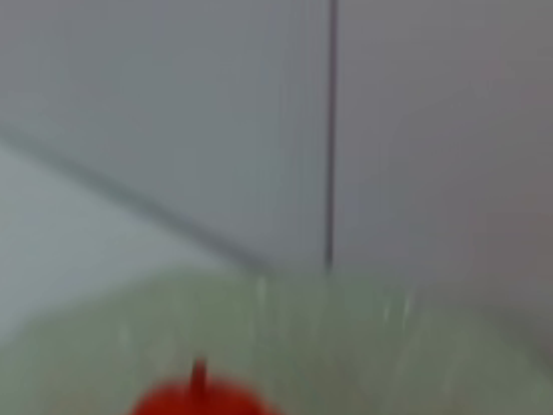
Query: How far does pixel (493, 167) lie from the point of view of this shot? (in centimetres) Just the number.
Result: 49.6
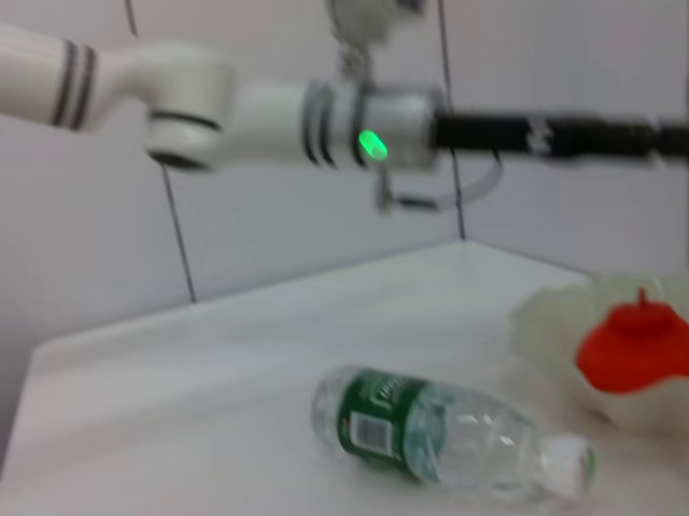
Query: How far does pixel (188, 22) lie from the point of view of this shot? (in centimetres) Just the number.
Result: 80.0
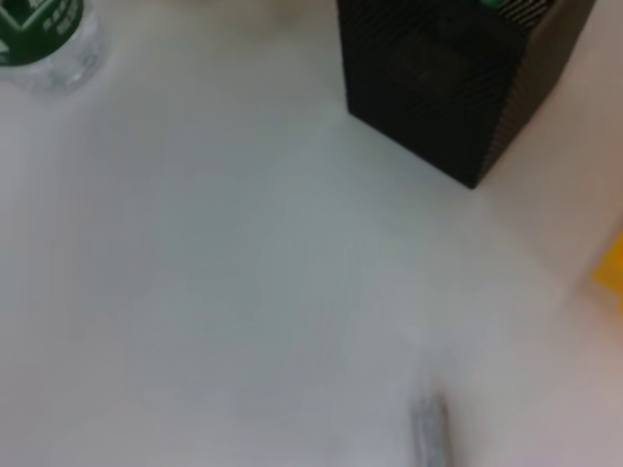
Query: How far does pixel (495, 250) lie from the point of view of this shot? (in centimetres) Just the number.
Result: 25.2
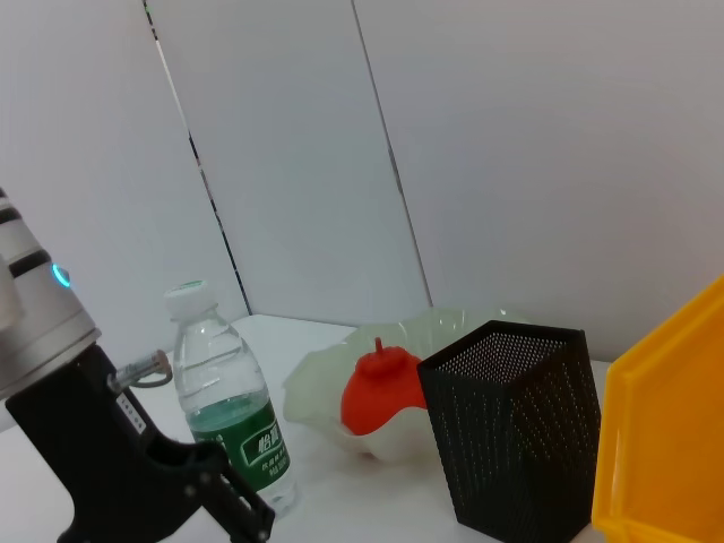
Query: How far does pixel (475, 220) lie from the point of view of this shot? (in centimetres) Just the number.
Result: 64.5
